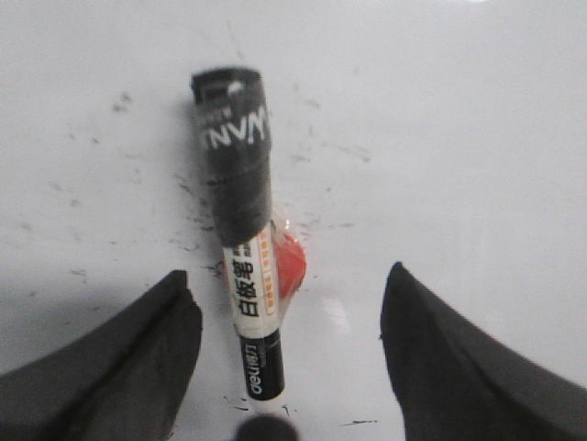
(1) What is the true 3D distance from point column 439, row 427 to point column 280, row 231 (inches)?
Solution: 3.2in
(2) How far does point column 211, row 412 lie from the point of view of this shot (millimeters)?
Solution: 199mm
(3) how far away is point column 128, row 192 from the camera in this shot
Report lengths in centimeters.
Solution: 15.2cm
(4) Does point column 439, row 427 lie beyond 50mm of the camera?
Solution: yes
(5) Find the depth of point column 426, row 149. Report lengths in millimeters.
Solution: 149mm
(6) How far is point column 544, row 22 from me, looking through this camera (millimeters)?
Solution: 131mm
